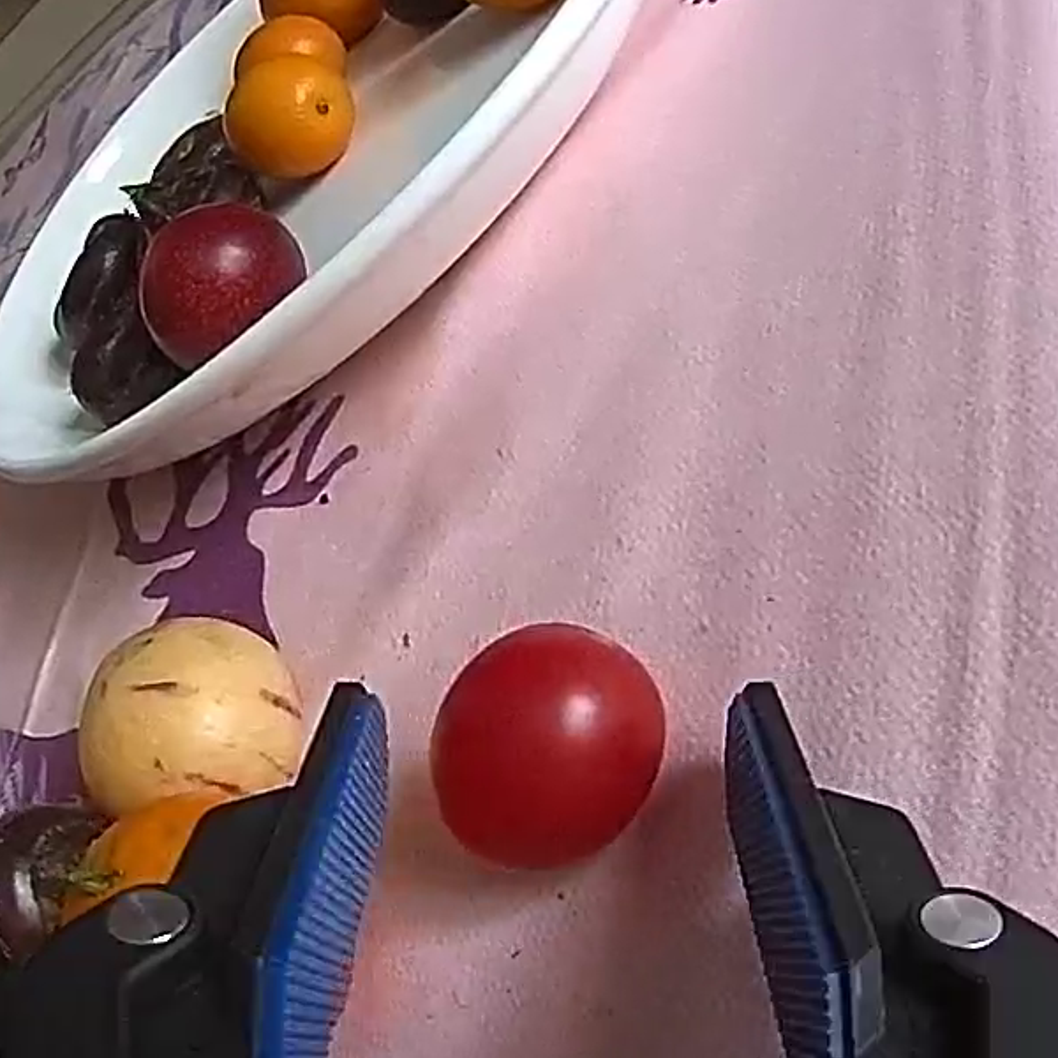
**If the image is cropped to the columns between its right edge and the red tomato @ column 547, row 730's center, is the red fruit @ column 223, row 261's center inside the crop? Format: JSON**
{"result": "no"}

**If you scanned the image starting at its right edge, which would you reach last, the red tomato @ column 547, row 730 or the red fruit @ column 223, row 261? Format: JSON**
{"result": "the red fruit"}

**Suppose a depth sensor read the red tomato @ column 547, row 730 as exactly as far away as the red fruit @ column 223, row 261, and the reading for the red fruit @ column 223, row 261 was accurate. Was the reading for the red tomato @ column 547, row 730 too high or too low? Format: JSON**
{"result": "too high"}

